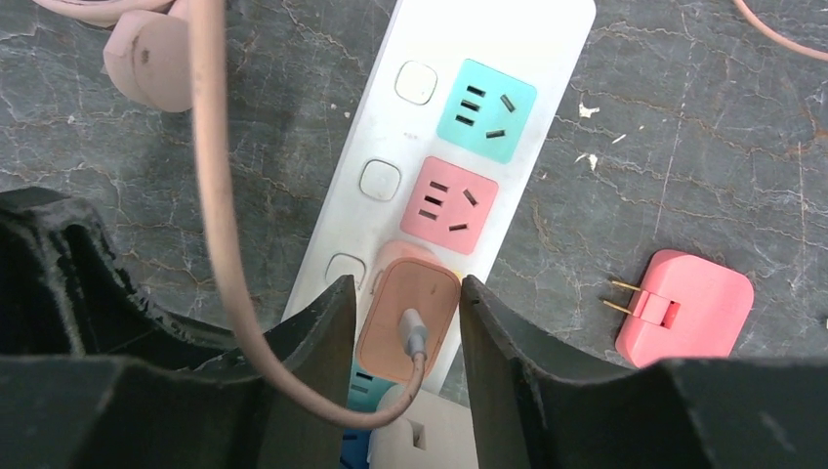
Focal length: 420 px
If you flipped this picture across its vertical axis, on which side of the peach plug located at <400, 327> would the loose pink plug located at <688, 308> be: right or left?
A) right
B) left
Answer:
B)
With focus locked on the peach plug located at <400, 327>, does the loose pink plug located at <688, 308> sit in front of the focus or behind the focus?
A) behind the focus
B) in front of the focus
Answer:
A)
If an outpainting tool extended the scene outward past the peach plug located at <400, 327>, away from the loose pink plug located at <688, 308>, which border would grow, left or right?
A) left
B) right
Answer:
A)
